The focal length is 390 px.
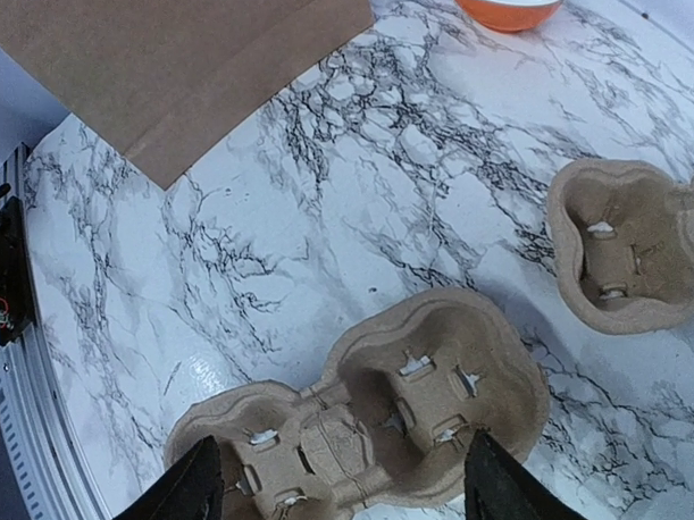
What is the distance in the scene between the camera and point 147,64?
221mm

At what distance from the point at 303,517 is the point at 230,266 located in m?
0.179

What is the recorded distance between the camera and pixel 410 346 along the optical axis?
208mm

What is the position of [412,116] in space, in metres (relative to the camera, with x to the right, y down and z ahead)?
(0.052, -0.113, 0.292)

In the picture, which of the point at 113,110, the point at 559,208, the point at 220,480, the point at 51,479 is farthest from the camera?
the point at 51,479

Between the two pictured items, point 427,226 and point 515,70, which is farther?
point 515,70

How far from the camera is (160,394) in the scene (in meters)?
0.256

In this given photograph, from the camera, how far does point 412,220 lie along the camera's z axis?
0.862ft

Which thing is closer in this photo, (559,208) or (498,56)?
(559,208)

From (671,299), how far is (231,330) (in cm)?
29.3

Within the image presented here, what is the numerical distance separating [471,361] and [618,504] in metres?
0.143

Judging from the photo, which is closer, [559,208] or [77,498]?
[559,208]

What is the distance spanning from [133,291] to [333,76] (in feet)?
0.833

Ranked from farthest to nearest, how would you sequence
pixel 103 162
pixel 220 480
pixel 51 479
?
1. pixel 103 162
2. pixel 51 479
3. pixel 220 480

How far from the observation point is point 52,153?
398mm

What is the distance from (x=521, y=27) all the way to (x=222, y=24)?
25.1 cm

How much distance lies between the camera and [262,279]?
10.64 inches

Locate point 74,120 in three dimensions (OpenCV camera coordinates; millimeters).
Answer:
(-361, -185, 410)

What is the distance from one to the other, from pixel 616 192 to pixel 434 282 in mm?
131

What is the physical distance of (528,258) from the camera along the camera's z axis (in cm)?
23.7

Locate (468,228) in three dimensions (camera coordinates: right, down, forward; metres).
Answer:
(0.081, -0.021, 0.253)

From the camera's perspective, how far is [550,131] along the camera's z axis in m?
0.265

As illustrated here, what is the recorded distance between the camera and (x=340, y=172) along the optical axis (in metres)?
0.288
